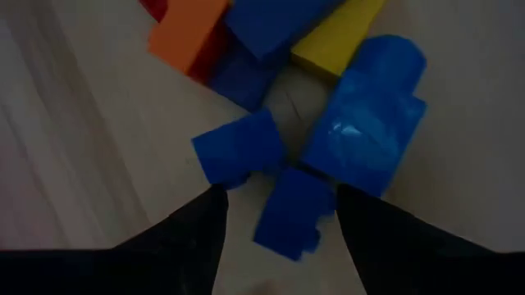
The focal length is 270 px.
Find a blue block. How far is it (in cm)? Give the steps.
Position in the image: (239, 148)
Edges: (202, 167), (278, 136)
Size in the image = √((278 − 202)² + (167 − 136)²) = 82 px
True size ≈ 3.1 cm
Depth = focal length × true size / size in the image = 270 × 3.1 / 82 = 10.2 cm
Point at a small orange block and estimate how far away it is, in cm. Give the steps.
Position in the image: (181, 35)
Edges: (165, 15), (217, 42)
Size in the image = √((217 − 165)² + (42 − 15)²) = 59 px
True size ≈ 2.2 cm
Depth = focal length × true size / size in the image = 270 × 2.2 / 59 = 10.1 cm
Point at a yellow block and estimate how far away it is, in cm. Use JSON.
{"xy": [323, 52], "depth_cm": 11.0}
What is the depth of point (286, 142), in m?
0.130
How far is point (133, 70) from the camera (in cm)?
13.6
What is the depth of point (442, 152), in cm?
12.3
